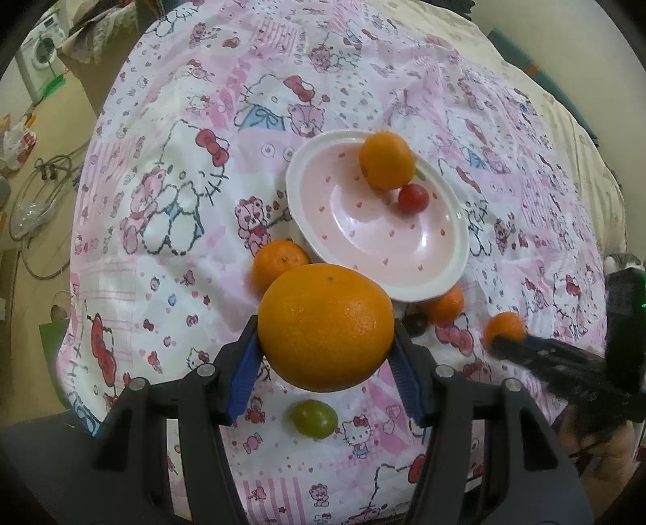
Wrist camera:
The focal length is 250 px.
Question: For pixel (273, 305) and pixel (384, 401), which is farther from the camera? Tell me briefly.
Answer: Of pixel (273, 305) and pixel (384, 401), the camera is farther from pixel (384, 401).

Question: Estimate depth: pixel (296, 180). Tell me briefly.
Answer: Along the camera's viewing axis, pixel (296, 180) is 0.210 meters out.

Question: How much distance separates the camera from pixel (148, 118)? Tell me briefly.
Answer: Pixel (148, 118) has a depth from the camera of 0.197 meters.

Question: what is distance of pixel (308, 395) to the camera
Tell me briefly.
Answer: The depth of pixel (308, 395) is 0.168 meters.

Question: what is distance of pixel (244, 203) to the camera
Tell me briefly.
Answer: Measured from the camera, pixel (244, 203) is 0.200 meters away.

